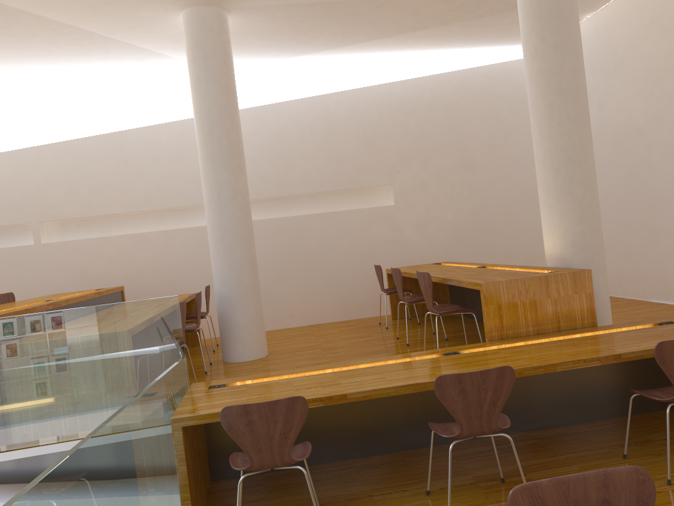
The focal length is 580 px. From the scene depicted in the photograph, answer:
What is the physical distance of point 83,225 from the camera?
7.22 metres

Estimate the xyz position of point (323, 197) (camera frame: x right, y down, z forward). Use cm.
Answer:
(-17, -71, 756)

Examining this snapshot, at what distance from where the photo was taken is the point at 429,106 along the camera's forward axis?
749 cm

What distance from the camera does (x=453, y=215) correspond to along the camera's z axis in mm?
7528

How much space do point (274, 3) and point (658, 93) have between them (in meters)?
3.76

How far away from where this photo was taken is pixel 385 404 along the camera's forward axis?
3.66 m

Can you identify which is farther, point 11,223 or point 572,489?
point 11,223

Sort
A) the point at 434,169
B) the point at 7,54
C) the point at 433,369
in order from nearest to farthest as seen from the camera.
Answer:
1. the point at 433,369
2. the point at 7,54
3. the point at 434,169

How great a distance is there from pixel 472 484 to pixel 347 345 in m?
2.58

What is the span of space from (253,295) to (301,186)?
2283 mm

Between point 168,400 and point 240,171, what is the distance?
9.20ft

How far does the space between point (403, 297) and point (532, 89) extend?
2056mm

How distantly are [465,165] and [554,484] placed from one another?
6.41m

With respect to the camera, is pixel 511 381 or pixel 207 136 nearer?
pixel 511 381

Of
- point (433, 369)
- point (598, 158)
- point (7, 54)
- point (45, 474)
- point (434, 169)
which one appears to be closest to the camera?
point (45, 474)

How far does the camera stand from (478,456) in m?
3.45

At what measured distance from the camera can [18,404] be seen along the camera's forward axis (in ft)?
11.1

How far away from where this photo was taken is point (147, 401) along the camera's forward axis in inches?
107

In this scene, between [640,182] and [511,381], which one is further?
[640,182]

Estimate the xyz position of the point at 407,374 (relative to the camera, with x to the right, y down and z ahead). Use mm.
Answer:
(377, 653, 3140)

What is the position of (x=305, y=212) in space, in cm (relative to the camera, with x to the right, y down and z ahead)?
(-41, -52, 753)

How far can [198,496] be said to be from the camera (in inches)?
120

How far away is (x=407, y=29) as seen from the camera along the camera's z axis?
638 cm
